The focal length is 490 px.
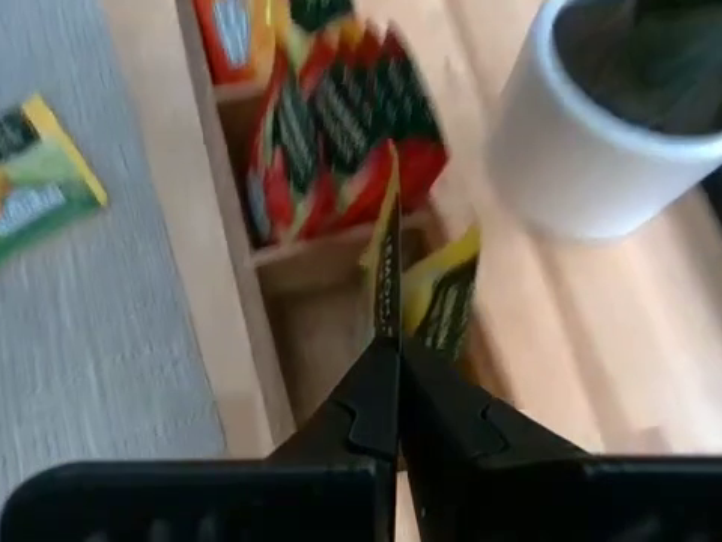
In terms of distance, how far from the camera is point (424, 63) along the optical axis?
0.273 meters

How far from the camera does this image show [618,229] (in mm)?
226

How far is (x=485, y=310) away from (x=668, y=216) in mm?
111

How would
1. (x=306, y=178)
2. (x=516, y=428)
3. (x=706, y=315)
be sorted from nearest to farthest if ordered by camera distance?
(x=516, y=428)
(x=306, y=178)
(x=706, y=315)

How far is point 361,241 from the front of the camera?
0.582ft

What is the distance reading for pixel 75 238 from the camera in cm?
22.2

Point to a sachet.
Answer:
(387,226)

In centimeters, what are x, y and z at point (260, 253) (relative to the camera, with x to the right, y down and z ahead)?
(-3.5, -0.6, 17.1)

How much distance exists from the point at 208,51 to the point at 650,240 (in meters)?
0.226

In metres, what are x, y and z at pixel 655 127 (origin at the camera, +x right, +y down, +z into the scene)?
(0.107, -0.052, 0.176)

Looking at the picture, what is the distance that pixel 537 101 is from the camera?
0.622ft

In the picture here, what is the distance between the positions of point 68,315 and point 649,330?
258 millimetres

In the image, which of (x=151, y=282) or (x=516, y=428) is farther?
(x=151, y=282)

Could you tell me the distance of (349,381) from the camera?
0.264 feet

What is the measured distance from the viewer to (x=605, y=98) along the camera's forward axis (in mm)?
180

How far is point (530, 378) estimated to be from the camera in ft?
0.686

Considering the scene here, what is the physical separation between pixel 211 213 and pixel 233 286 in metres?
0.040

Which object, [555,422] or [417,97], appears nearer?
[417,97]
